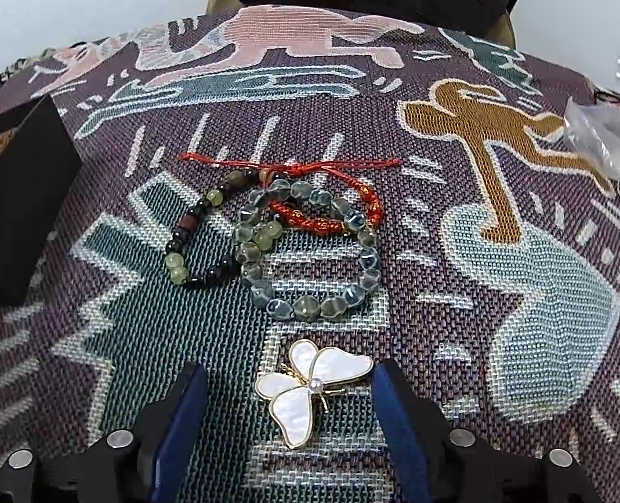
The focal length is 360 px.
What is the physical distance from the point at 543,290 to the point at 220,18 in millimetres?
393

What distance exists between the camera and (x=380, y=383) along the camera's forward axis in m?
0.10

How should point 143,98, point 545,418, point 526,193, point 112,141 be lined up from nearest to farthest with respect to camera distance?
point 545,418, point 526,193, point 112,141, point 143,98

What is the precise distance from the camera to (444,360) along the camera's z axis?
0.409 ft

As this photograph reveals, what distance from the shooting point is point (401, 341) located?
0.426ft

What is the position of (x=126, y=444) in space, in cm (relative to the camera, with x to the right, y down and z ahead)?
(-4.2, 4.4, 6.6)

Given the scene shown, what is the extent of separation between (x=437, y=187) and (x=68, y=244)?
0.662 feet

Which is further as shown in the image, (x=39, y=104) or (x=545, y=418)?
(x=39, y=104)

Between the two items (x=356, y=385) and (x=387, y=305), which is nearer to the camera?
(x=356, y=385)

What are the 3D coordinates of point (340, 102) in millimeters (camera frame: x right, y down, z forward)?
(23, -105, 236)

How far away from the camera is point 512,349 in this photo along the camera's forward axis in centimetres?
12.6

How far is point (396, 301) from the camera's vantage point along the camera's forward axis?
14.1 cm

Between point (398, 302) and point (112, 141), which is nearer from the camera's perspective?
point (398, 302)

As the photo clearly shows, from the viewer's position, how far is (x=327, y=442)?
0.11 m

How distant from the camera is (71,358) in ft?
0.40

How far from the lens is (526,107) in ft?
0.84

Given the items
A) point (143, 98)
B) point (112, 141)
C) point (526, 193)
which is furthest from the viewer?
point (143, 98)

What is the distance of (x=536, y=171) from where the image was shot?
0.648 feet

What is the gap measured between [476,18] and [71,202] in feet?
1.84

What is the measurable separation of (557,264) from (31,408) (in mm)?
256

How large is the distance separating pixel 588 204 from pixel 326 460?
22.2cm

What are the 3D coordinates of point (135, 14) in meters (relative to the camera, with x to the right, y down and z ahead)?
(-0.785, -1.136, 1.257)

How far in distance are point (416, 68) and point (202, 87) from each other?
7.41 inches
